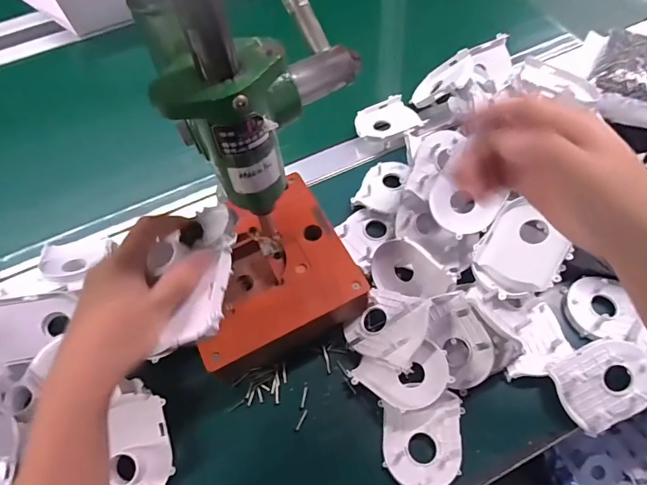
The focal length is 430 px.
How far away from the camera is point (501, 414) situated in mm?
381

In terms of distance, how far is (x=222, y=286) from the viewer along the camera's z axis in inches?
11.98

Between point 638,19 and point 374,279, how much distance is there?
0.573m

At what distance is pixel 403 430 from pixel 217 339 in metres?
0.176

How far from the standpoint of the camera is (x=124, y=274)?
0.943ft

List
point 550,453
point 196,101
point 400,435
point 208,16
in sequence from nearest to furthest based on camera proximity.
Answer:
1. point 208,16
2. point 196,101
3. point 400,435
4. point 550,453

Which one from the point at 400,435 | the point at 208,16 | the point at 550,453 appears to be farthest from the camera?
the point at 550,453

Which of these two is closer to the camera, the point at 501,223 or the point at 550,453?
the point at 501,223

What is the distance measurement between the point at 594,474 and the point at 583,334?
1.510ft

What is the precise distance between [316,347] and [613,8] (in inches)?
26.32

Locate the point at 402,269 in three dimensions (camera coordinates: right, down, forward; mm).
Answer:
(80, 27, 431)

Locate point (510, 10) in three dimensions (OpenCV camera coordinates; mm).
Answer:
(330, -411, 755)

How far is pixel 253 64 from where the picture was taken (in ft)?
0.755

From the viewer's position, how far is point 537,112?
0.828ft

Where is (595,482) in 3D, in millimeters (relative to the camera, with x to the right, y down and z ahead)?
(444, 391, 695)

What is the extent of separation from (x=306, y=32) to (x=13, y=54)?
61.3 cm

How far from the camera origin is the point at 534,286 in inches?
14.35

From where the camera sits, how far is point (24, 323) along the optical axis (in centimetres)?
40.9

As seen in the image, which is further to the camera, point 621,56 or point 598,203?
point 621,56

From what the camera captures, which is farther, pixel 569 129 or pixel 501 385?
pixel 501 385

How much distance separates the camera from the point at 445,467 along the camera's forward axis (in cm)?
35.0

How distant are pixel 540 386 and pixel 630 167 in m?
0.224

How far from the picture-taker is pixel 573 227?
10.39 inches
